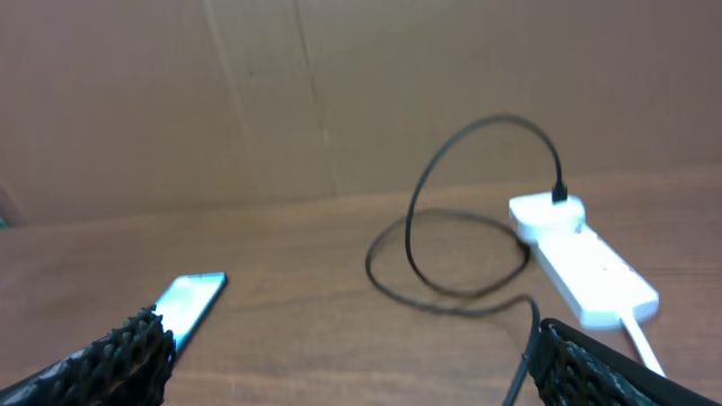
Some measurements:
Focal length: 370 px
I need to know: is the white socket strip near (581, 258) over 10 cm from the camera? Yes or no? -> Yes.
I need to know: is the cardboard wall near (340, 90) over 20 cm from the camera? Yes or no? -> Yes.
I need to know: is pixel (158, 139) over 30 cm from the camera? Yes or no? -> Yes.
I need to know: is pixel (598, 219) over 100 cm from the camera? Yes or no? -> No.
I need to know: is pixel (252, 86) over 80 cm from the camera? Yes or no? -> No.
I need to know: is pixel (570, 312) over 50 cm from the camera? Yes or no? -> No.
